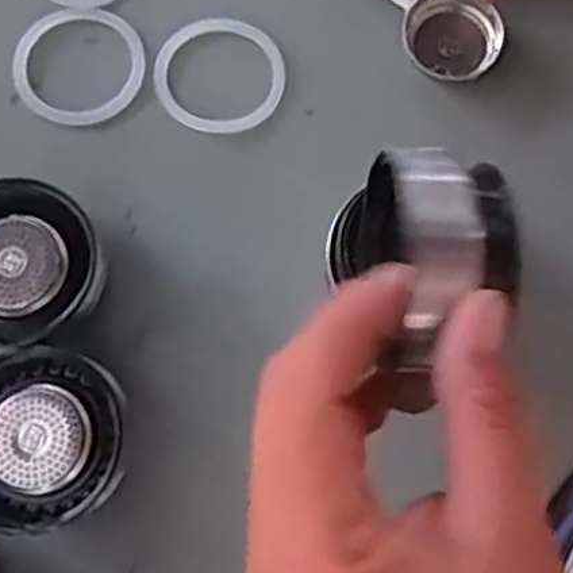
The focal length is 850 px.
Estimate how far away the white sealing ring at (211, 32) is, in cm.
39.5
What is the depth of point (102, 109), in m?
0.393
